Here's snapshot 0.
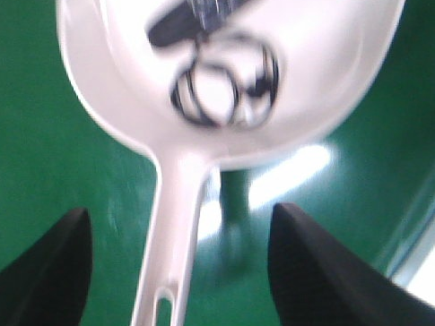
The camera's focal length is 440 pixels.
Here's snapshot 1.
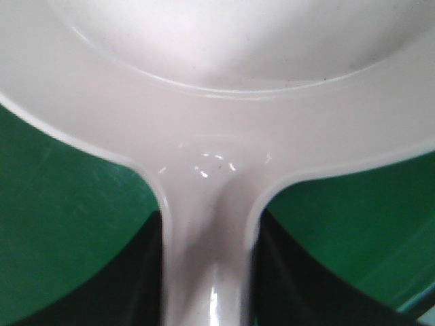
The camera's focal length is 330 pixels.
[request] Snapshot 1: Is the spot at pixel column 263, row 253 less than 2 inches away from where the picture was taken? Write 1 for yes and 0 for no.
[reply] 0
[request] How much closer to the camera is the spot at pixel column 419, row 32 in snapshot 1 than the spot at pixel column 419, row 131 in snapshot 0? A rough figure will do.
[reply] 7 inches.
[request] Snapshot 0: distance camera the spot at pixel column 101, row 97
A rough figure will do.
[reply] Approximately 12 inches.
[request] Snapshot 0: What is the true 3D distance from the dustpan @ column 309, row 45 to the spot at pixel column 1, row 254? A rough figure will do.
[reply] Approximately 13 inches.
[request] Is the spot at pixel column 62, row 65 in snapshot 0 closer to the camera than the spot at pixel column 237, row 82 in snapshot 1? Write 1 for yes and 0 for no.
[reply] 0
